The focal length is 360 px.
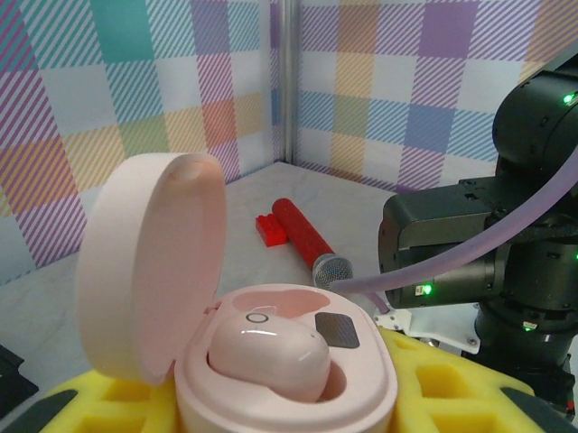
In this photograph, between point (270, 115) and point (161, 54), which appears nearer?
point (161, 54)

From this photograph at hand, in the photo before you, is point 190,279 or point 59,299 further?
point 59,299

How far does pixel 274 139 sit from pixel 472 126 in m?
0.446

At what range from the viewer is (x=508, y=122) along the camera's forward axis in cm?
20.0

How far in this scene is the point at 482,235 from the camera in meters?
0.153

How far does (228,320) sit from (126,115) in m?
0.587

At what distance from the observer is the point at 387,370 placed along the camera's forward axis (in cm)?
6.2

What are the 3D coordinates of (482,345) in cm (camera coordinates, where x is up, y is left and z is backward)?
(-9.2, -14.3, -25.2)

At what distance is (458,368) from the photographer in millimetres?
67

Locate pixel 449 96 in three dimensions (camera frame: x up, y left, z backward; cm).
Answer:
(22.9, -31.3, -66.6)

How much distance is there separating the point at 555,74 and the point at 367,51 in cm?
60.1

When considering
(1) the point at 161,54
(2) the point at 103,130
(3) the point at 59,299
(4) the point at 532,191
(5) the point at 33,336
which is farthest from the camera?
(1) the point at 161,54

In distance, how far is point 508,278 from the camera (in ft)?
0.708

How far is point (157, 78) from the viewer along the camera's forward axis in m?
0.592

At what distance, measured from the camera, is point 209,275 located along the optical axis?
93 mm

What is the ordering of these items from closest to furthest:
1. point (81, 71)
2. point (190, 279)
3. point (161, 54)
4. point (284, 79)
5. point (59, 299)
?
1. point (190, 279)
2. point (59, 299)
3. point (81, 71)
4. point (161, 54)
5. point (284, 79)

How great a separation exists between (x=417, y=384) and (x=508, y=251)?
0.166 meters

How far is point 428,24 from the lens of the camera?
641mm

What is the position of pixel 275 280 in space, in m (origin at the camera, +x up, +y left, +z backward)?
(-0.085, 0.012, -0.475)

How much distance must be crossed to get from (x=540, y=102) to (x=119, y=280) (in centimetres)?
21.7

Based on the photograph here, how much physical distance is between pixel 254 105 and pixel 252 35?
0.144 metres

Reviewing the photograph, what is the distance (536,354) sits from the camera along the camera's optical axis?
225 millimetres

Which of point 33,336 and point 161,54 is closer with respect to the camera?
point 33,336
